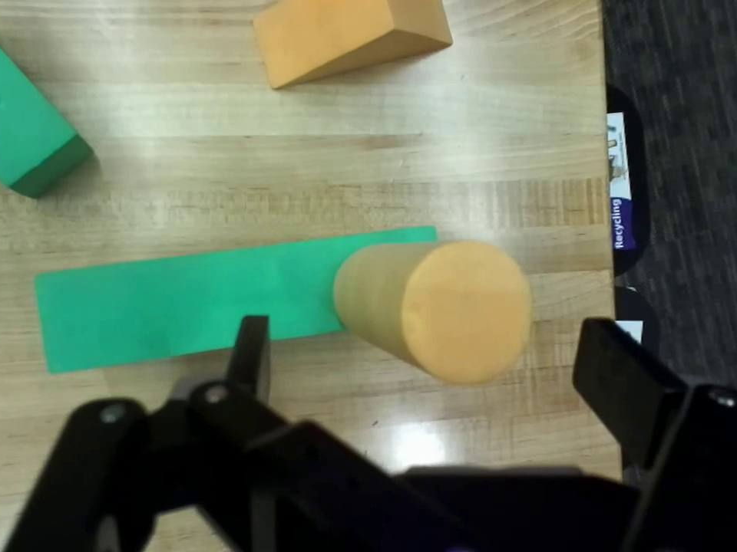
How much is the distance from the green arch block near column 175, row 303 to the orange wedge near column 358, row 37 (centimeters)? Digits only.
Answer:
14.6
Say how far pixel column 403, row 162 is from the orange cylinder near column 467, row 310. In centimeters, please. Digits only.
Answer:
17.4
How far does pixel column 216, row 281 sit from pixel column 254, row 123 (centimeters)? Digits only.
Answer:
11.3
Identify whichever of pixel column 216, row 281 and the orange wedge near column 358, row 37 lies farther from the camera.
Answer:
orange wedge near column 358, row 37
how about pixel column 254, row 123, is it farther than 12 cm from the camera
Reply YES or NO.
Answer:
YES
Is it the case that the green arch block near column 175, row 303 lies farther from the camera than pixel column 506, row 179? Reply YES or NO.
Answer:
NO
